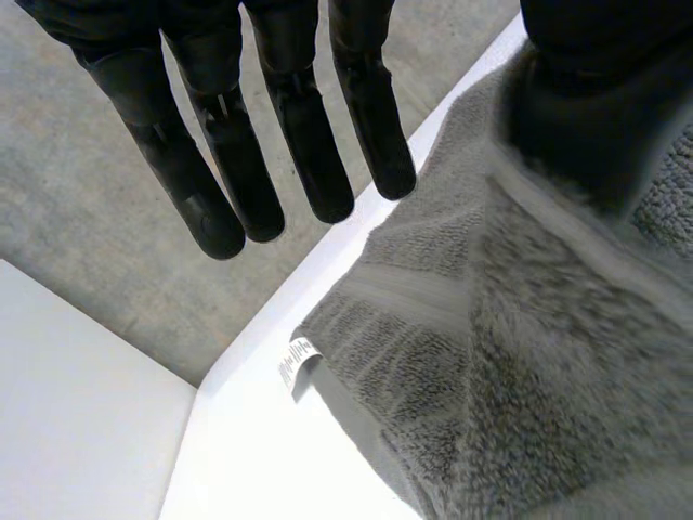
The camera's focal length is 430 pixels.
(1) What's the depth to the spot at <242, 447>? Reply in plain English.
Solution: The estimated depth of the spot at <242, 447> from the camera is 0.392 m.
(2) Compute the depth of the spot at <3, 415> in camera coordinates. Reply in plain English.
Solution: The camera is separated from the spot at <3, 415> by 0.395 m.
(3) what is distance of the spot at <251, 480> to the camera
Reply in plain English.
Solution: From the viewpoint of this photo, the spot at <251, 480> is 0.343 m away.
(4) I need to know if the spot at <55, 502> is closer than 0.18 m to the camera. (Y/N)
Solution: N
(5) How far into the scene is the spot at <62, 241>, counting from the camera? Reply in plain English.
Solution: The distance from the camera to the spot at <62, 241> is 0.593 m.
(6) How far from the camera would you say the spot at <127, 325> is? Reply in plain English.
Solution: As far as I can tell, the spot at <127, 325> is 0.634 m from the camera.
(7) Tell me how far into the scene the spot at <419, 144> sits, measured from the camera. Reply in plain English.
Solution: The camera is separated from the spot at <419, 144> by 0.605 m.
(8) Can you measure the spot at <55, 502> to the spot at <127, 325>? Reply in plain English.
Solution: Taking depth into account, the spot at <55, 502> and the spot at <127, 325> are 0.302 m apart.
